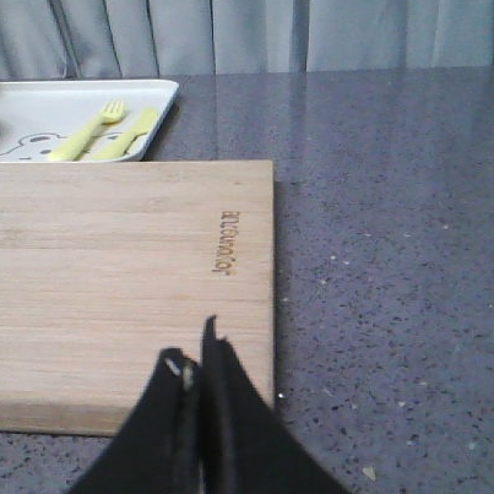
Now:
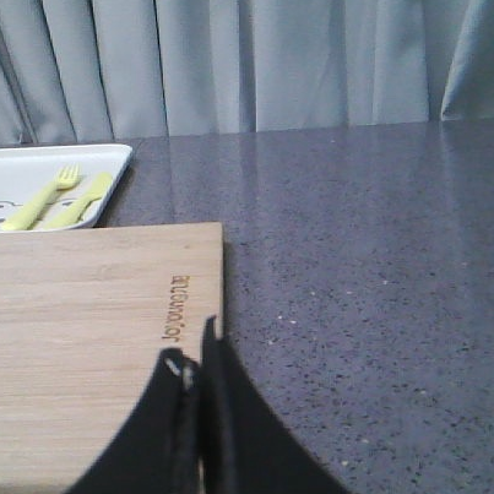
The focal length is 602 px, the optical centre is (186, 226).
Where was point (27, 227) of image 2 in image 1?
[74, 158]
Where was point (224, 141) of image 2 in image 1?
[274, 80]
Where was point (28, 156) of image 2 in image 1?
[74, 89]
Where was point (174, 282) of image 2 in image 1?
[224, 217]
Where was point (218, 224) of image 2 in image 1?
[269, 162]
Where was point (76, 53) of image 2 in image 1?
out of view
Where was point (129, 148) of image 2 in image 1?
[175, 85]
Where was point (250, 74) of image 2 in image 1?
[305, 10]
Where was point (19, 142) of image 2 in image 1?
[64, 75]
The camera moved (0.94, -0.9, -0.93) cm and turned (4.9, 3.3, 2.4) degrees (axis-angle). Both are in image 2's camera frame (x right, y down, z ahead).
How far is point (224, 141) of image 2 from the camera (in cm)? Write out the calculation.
Match in image 1: (274, 80)
Lens distortion: small
Corrected for the turn = (274, 80) rotated by (-4.9, -3.3, -2.4) degrees = (233, 132)
Shift in x = 233 - 224 = 9 px, too small to triangulate
Depth: about 72.9 cm
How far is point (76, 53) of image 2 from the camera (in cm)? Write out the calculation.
Match in image 1: out of view, so can't triangulate
Depth: about 74.7 cm
